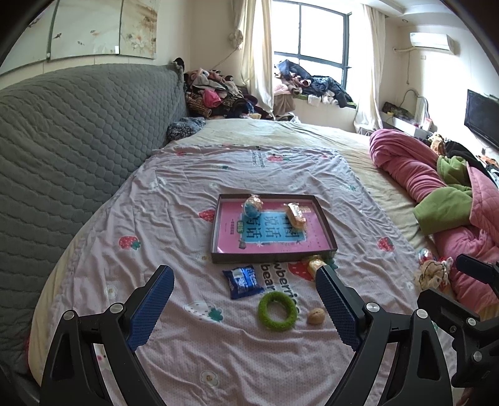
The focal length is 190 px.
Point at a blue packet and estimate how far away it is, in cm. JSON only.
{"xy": [243, 281], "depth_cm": 37.8}
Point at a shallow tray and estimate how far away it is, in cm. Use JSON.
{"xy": [274, 254], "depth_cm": 42.4}
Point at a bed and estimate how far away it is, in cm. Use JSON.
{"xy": [94, 237], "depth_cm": 43.1}
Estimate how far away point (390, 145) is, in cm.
74.7
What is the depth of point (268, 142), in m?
1.090
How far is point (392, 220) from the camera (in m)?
0.553
